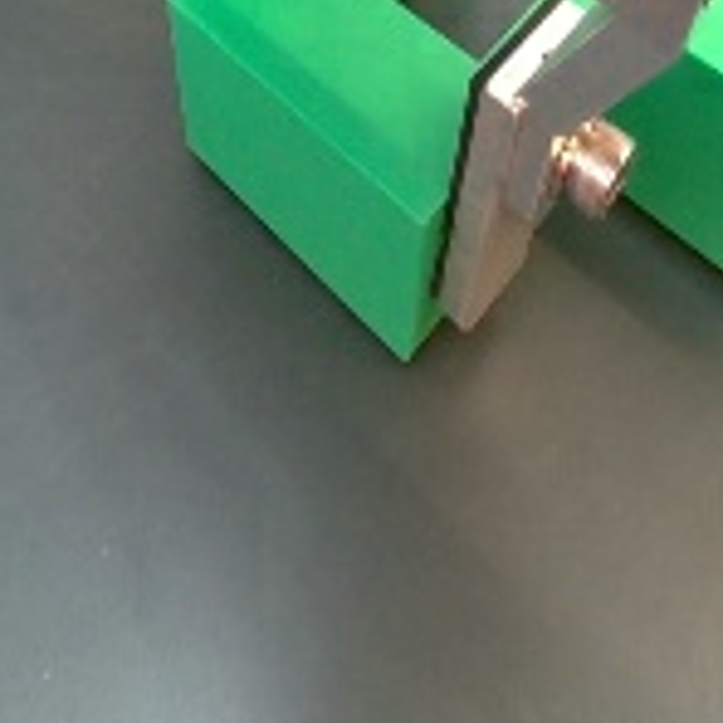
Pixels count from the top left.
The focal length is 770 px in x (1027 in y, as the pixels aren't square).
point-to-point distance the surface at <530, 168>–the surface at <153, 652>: 0.080 meters
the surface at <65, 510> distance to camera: 0.128 meters
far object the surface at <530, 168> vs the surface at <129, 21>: the surface at <129, 21>
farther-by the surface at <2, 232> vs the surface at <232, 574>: 0.026 meters
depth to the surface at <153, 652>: 0.120 meters
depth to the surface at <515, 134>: 0.113 meters
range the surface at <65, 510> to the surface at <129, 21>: 0.096 meters
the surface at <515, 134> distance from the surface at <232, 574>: 0.068 meters
